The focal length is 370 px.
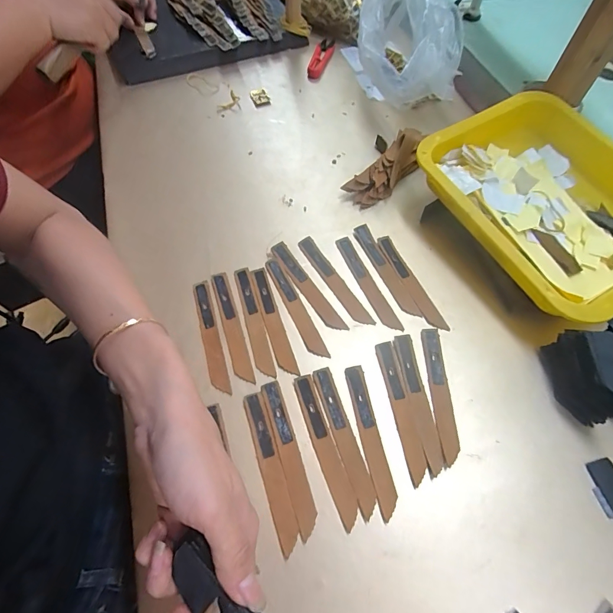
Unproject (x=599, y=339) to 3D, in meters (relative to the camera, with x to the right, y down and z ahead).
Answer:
(0.244, 0.027, 0.303)

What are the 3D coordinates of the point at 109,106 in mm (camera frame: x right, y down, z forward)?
(-280, -286, 531)

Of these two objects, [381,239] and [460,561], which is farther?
[381,239]

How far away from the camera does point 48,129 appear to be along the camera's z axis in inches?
22.58

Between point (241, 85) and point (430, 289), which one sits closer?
point (430, 289)

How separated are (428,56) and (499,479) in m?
0.49

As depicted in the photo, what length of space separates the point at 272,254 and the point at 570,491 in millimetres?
348

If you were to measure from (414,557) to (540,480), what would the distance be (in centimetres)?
12.3

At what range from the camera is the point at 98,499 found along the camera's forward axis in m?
0.32

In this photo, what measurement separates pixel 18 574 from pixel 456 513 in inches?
12.81

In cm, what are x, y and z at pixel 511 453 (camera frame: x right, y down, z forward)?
(17.5, 12.5, 31.1)

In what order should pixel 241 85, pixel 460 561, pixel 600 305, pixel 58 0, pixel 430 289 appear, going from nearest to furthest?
pixel 460 561 → pixel 600 305 → pixel 430 289 → pixel 58 0 → pixel 241 85

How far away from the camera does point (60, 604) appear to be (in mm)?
281

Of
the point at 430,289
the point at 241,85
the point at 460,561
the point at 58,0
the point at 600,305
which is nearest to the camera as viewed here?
the point at 460,561

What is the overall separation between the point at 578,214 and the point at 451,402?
253 millimetres

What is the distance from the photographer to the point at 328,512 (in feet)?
0.95

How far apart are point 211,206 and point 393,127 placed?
0.28 meters

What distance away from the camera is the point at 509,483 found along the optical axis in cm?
30.0

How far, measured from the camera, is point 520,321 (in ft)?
1.21

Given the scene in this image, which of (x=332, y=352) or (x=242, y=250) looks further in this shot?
(x=242, y=250)

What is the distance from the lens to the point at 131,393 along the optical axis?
0.23m

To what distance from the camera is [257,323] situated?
371mm

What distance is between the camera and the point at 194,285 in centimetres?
39.2
